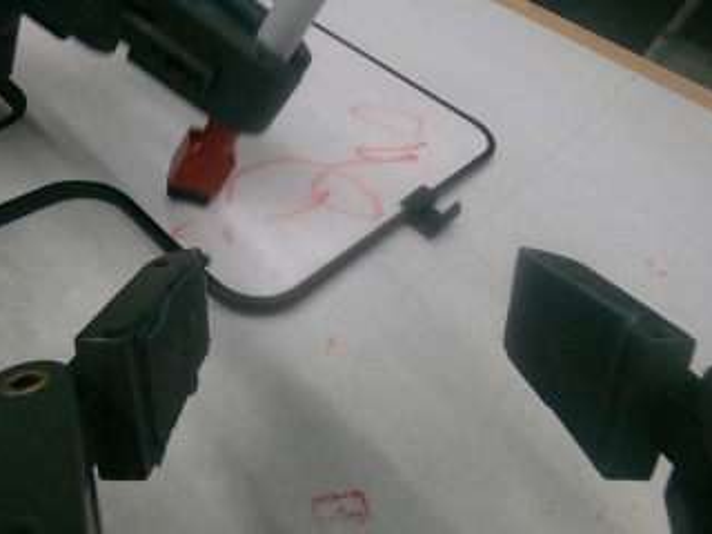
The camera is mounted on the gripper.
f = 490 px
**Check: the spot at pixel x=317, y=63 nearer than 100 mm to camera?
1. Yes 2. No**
2.

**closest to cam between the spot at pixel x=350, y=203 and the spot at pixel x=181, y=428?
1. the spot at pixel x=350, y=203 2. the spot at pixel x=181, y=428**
2.

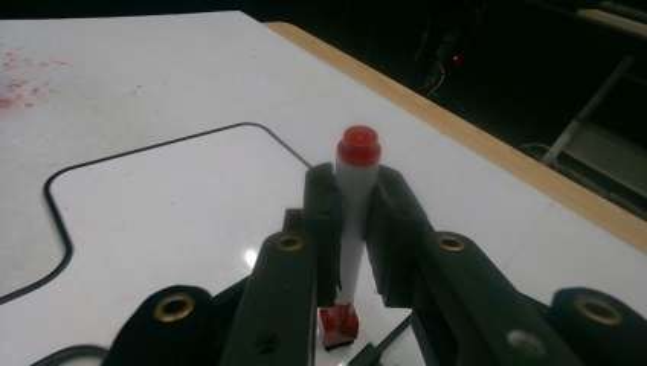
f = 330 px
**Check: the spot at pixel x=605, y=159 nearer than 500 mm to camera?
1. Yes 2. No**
2.

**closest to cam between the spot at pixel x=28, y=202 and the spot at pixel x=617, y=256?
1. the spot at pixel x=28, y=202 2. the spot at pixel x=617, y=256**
1.

